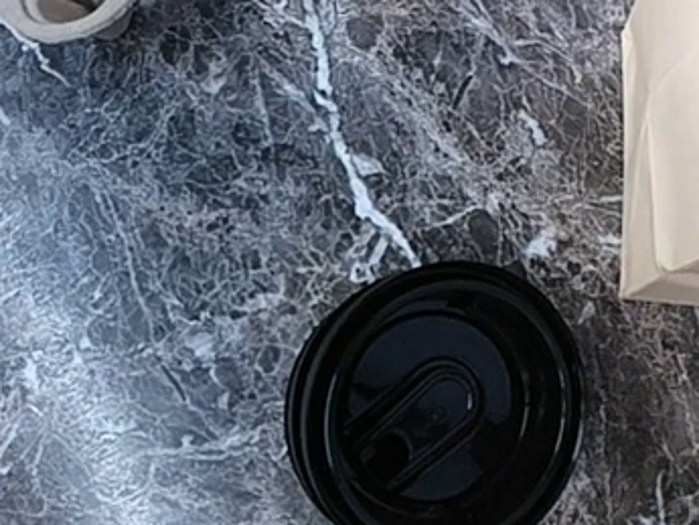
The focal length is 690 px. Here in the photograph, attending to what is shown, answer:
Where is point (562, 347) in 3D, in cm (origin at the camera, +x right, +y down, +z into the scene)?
(6.5, 2.6, 20.6)

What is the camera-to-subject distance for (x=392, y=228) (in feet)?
0.877

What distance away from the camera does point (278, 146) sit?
27.8 centimetres

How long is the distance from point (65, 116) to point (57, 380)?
0.119 metres

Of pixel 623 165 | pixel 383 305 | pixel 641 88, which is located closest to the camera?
pixel 383 305

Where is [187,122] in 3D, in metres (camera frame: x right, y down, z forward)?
(-0.068, -0.059, 0.285)

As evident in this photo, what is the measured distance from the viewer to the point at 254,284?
0.270 m

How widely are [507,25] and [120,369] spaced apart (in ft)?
0.703

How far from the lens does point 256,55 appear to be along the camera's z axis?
0.936 ft

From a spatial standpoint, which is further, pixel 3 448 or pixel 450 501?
pixel 3 448

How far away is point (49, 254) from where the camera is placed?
0.928 ft

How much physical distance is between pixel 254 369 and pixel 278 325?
20 millimetres

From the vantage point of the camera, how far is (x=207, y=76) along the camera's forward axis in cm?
28.7

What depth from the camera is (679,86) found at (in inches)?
7.19

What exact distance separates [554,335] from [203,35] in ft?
0.640

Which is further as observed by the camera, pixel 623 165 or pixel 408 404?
pixel 623 165

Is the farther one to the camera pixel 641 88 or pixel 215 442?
pixel 215 442

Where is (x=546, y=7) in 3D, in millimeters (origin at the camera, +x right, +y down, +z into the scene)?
(85, -107, 274)

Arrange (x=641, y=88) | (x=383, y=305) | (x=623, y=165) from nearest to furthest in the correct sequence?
(x=383, y=305) → (x=641, y=88) → (x=623, y=165)

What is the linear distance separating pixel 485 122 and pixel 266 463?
0.158m

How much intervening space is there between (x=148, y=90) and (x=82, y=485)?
17.3 centimetres

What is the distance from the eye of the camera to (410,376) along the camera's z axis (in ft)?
0.664

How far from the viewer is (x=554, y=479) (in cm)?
20.2
